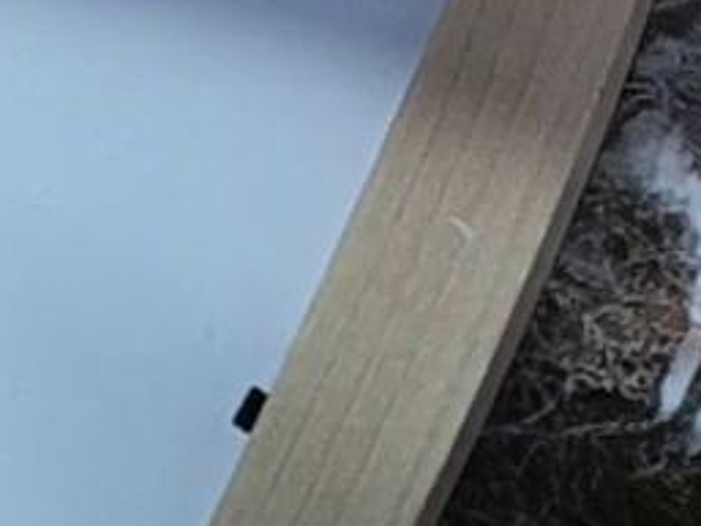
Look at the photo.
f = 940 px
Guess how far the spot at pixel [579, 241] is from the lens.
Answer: The camera is 112 mm from the spot at pixel [579, 241].
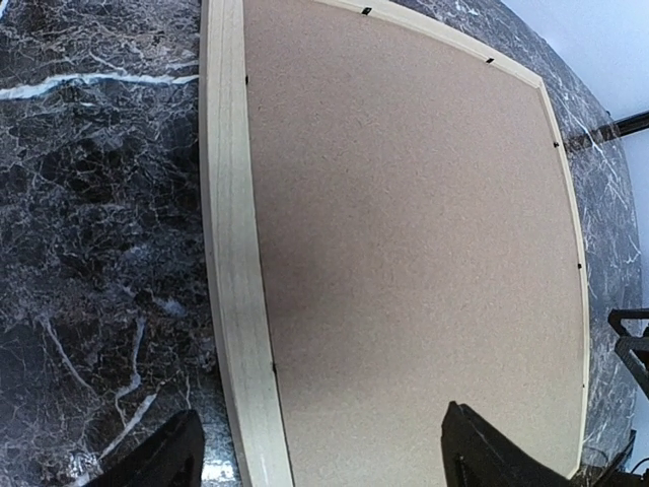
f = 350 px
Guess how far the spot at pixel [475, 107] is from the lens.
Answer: The camera is 228 mm from the spot at pixel [475, 107].
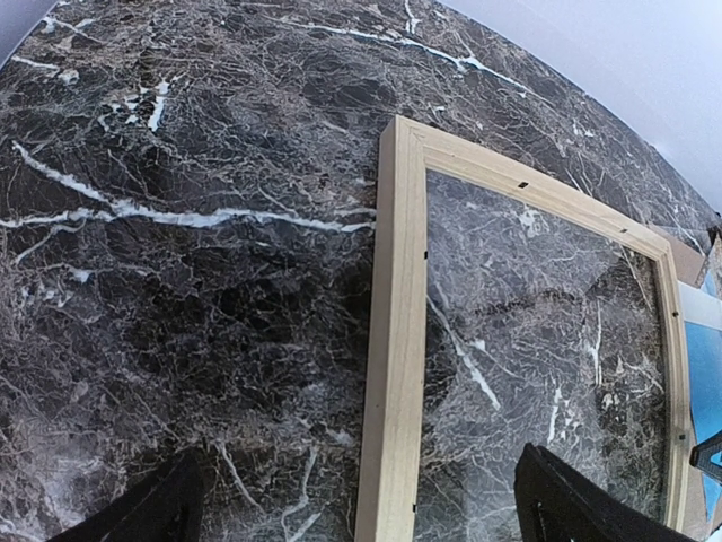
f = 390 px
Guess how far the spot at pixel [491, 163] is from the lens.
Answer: The camera is 233 mm from the spot at pixel [491, 163].
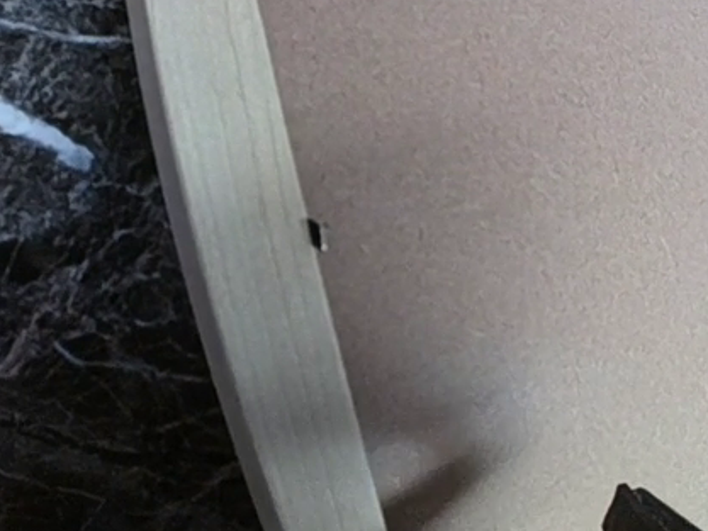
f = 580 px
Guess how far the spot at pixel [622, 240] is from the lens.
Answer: The camera is 142 mm from the spot at pixel [622, 240].
